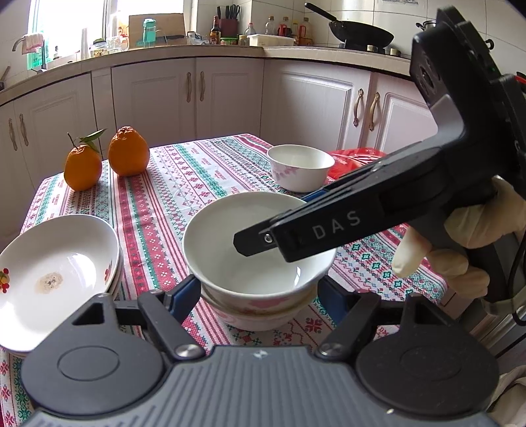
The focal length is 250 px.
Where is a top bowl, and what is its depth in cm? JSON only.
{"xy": [302, 169], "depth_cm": 34.3}
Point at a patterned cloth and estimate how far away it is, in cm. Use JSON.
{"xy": [150, 208], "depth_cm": 33.0}
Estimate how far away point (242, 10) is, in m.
1.10
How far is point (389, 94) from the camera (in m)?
0.65
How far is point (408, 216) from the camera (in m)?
0.08
